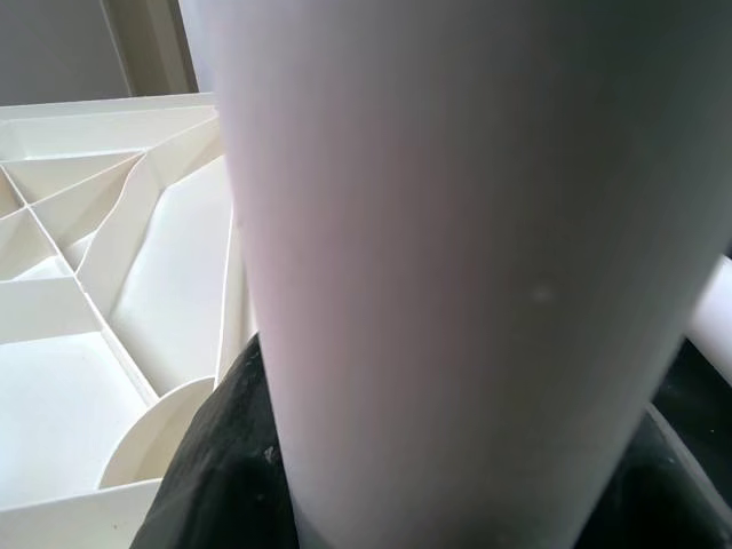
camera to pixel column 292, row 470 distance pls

From the viewpoint of this photo, pixel column 292, row 470 is 6cm away.

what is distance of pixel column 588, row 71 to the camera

Looking through the camera, pixel column 588, row 71 is about 4cm away.

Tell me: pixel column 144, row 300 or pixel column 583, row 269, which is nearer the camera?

In the comparison between pixel column 144, row 300 and pixel column 583, row 269, the closer to the camera is pixel column 583, row 269.

